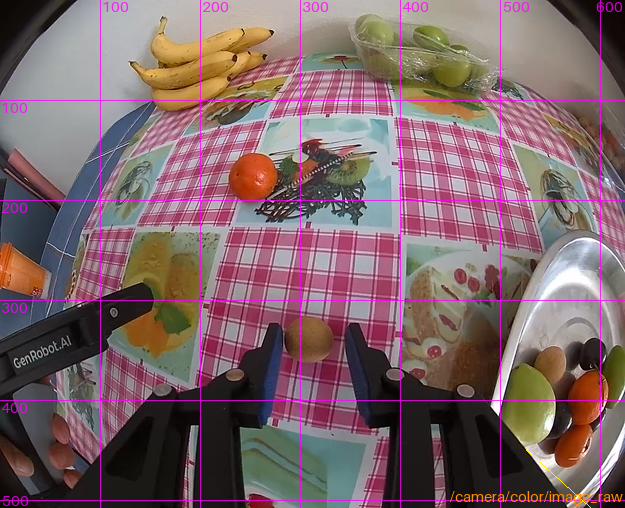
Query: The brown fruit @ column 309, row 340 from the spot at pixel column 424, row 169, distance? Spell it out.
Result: Fifteen centimetres
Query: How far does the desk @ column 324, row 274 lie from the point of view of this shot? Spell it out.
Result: Fifteen centimetres
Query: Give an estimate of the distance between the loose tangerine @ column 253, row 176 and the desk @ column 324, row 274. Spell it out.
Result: Eight centimetres
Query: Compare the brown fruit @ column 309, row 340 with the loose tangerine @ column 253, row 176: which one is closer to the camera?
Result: The brown fruit
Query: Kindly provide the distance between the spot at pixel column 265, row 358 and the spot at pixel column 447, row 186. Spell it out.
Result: Seventeen centimetres
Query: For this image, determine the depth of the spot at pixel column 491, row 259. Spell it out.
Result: Thirteen centimetres
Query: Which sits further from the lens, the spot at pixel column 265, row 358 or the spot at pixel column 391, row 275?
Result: The spot at pixel column 391, row 275
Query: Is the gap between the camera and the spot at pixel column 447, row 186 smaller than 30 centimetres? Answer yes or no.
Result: Yes
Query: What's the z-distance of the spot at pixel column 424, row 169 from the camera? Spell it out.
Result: Sixteen centimetres
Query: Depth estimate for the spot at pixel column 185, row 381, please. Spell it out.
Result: Fourteen centimetres
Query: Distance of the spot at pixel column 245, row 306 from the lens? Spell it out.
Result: Fifteen centimetres
